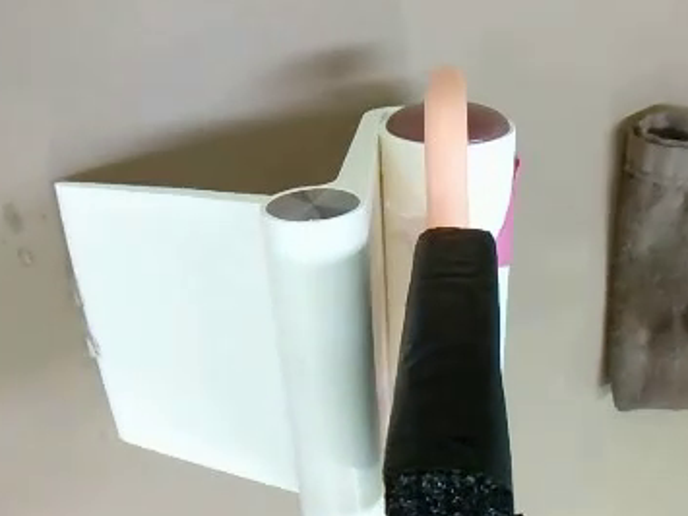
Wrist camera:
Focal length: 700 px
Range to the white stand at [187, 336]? 21.3cm
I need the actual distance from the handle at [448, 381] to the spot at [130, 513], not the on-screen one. 20.3cm
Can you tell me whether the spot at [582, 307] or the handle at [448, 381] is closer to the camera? the handle at [448, 381]
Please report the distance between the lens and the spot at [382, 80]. 26.2cm
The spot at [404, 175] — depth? 18.4cm
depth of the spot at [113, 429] 25.3cm
